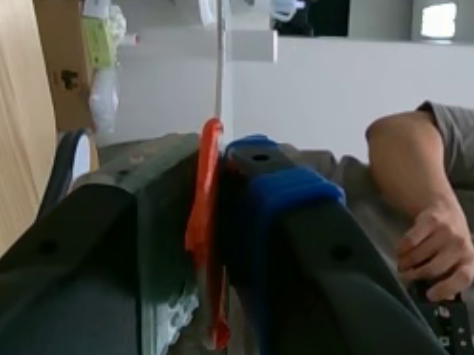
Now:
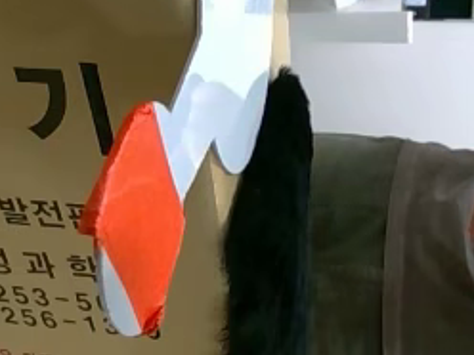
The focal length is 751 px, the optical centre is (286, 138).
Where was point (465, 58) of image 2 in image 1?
[331, 74]
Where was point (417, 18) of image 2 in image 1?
[284, 35]
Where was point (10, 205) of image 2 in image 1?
out of view
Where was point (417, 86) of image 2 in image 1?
[285, 101]
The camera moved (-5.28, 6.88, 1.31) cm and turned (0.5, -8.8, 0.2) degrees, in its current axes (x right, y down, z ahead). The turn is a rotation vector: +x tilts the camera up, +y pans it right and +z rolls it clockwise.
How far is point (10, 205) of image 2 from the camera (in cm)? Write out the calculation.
Same point in image 1: out of view, so can't triangulate
Estimated depth ~ 14.9 cm
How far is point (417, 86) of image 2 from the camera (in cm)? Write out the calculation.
Same point in image 1: (285, 101)
Lens distortion: small
With the camera's turn undone = (285, 101) rotated by (-0.5, 8.8, -0.2) degrees = (401, 107)
Parallax in y = 107 - 86 = 21 px
Pixels from centre = 107 - 138 = -31 px
Depth = (focal length * move down - pixels from centre * move ahead) / parallax = (751 * 6.88 - (-31) * 1.31) / 21 = (5166.88 - (-40.61)) / 21 = 5207.49 / 21 = 248.0 cm
